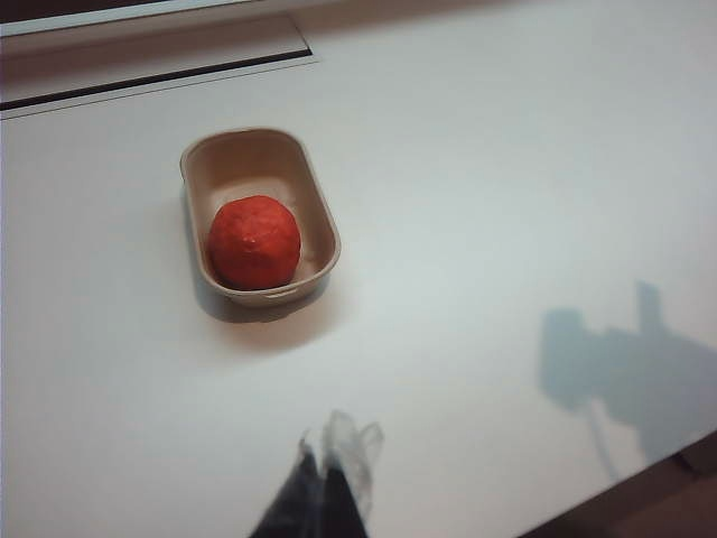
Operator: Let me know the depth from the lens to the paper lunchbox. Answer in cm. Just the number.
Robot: 44.9
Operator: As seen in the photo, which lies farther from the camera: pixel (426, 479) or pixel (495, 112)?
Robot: pixel (495, 112)
